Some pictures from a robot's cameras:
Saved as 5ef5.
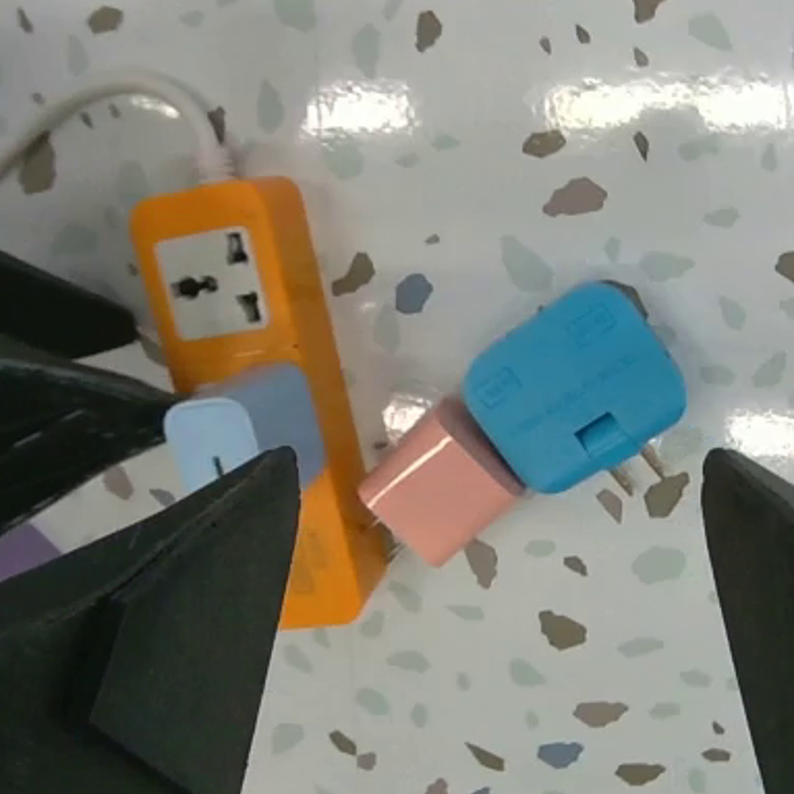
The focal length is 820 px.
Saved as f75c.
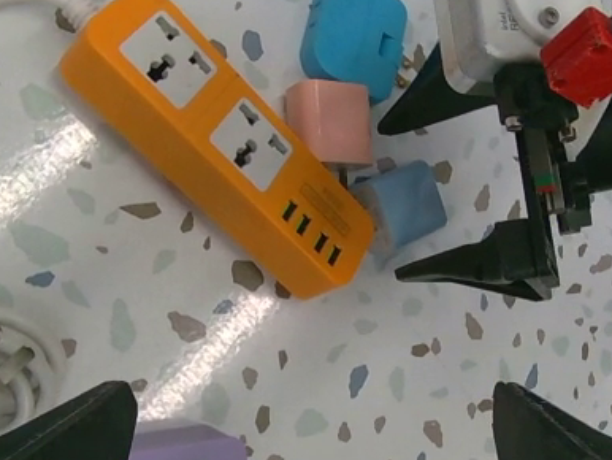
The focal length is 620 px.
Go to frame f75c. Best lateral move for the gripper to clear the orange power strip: right.
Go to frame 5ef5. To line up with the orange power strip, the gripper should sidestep left.
